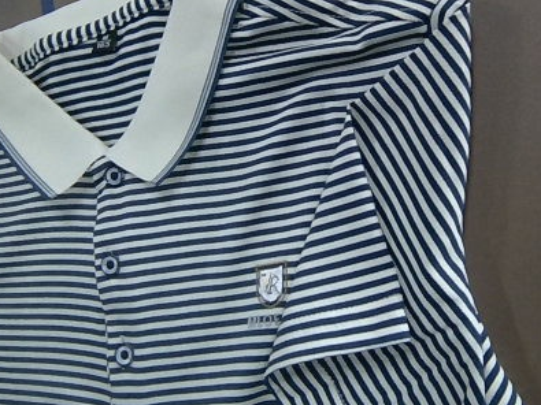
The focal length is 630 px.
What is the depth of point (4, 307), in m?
0.380
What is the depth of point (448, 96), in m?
0.283
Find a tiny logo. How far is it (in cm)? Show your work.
Position in the image: (269, 275)
Endpoints: (271, 264), (271, 307)
Span in pixels = 307 - 264 = 43 px
True span ≈ 2.1 cm
Depth = focal length · true span / span in pixels = 630 · 2.1 / 43 = 30.8 cm
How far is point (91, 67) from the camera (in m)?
0.373
